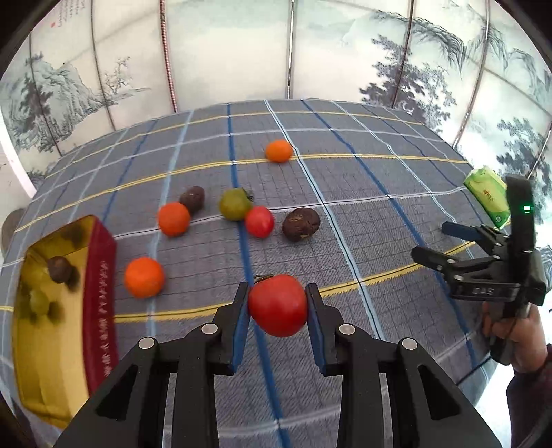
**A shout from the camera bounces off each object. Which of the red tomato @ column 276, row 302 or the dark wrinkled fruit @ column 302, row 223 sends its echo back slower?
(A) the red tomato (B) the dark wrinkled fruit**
B

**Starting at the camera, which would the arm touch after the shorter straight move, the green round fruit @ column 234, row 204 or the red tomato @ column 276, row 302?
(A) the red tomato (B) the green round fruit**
A

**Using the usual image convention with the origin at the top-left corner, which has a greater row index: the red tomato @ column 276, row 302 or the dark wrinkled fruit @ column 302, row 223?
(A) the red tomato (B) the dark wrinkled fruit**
A

